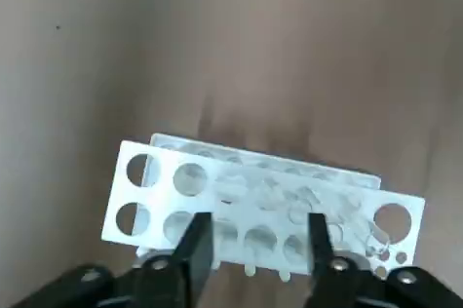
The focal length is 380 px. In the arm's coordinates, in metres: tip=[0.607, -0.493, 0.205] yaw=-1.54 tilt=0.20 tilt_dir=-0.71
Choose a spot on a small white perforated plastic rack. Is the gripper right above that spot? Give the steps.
Small white perforated plastic rack: pixel (260, 203)
Going straight down, the gripper lands at: (251, 184)
Gap right in the image ≈ 0.007 m
Gap up in the image ≈ -0.013 m
Image right, in the arm's axes = (cos(yaw), sin(yaw)) = (cos(-1.54), sin(-1.54)) = (0.031, -1.000)
Image up, in the arm's axes = (-sin(yaw), cos(yaw)) = (1.000, 0.031)
Move = gap right × image right + gap up × image up = 0.007 × (0.031, -1.000) + (-0.013) × (1.000, 0.031) = (-0.013, -0.007) m
Target = tip + move = (0.607, -0.493) + (-0.013, -0.007) = (0.594, -0.500) m
Length of the move = √((-0.013)² + (-0.007)²) = 0.015 m
Lined up (within 0.02 m)? 0.015 < 0.02, so yes
